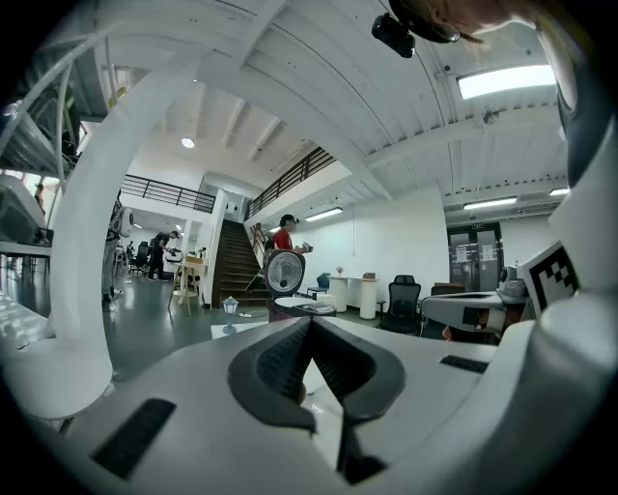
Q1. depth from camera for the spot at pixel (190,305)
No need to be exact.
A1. 2.0 metres

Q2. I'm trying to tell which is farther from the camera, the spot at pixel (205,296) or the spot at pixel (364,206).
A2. the spot at pixel (364,206)

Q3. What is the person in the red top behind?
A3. The person in the red top is behind a round, fan-like object.

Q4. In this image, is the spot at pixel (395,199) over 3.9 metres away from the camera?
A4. no

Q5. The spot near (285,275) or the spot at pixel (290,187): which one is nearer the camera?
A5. the spot near (285,275)

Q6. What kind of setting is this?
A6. A large indoor workspace

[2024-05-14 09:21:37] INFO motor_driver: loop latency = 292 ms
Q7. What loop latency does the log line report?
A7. 292 ms

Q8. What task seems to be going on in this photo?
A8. No clear task is visible; the black gripper fingers are close together with a large room beyond them.

